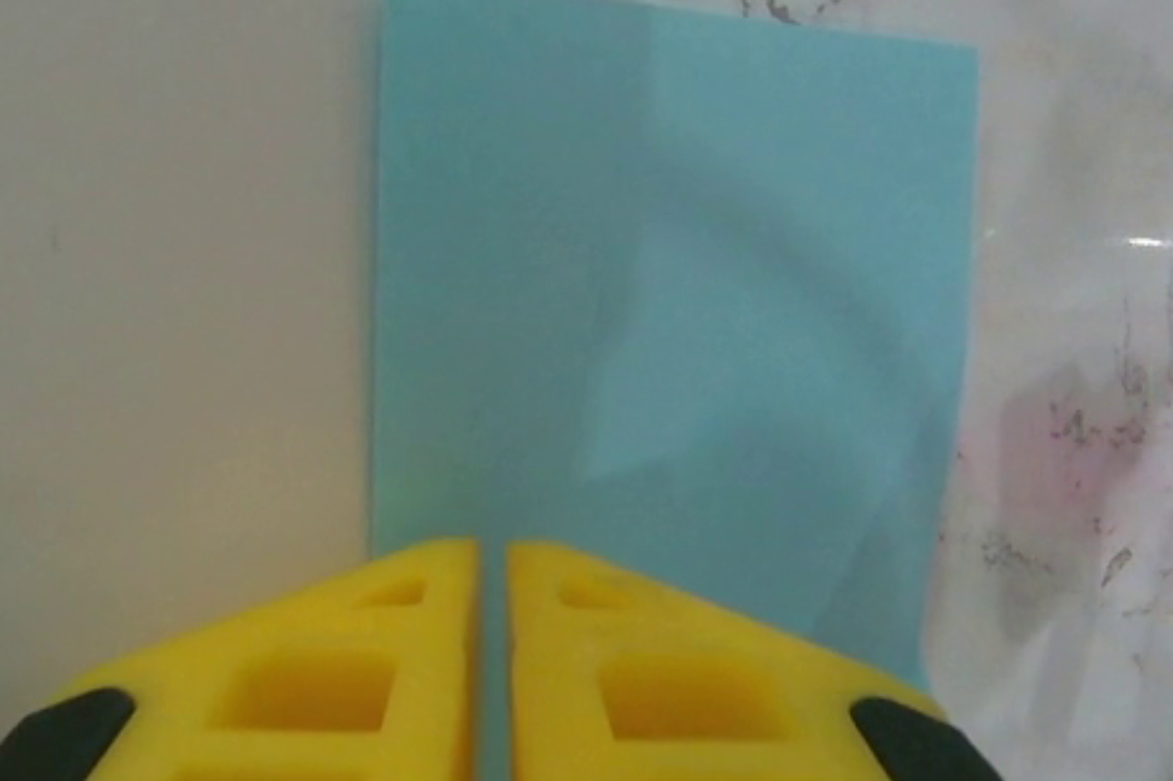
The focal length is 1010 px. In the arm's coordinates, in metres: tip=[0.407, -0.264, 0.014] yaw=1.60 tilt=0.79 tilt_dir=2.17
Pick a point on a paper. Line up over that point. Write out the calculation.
Paper: pixel (664, 311)
Going straight down, the gripper lands at: (482, 586)
Error right in the picture ≈ 0.023 m
Error up in the picture ≈ 0.024 m
Picture right, in the arm's axes = (cos(yaw), sin(yaw)) = (cos(1.60), sin(1.60)) = (-0.029, 1.000)
Picture up, in the arm's axes = (-sin(yaw), cos(yaw)) = (-1.000, -0.029)
Move = error right × picture right + error up × picture up = 0.023 × (-0.029, 1.000) + 0.024 × (-1.000, -0.029) = (-0.025, 0.022) m
Target = tip + move = (0.407, -0.264) + (-0.025, 0.022) = (0.382, -0.242) m
Length of the move = √((-0.025)² + 0.022²) = 0.033 m
Lined up before moving (within 0.02 m)? 0.033 ≥ 0.02, so no
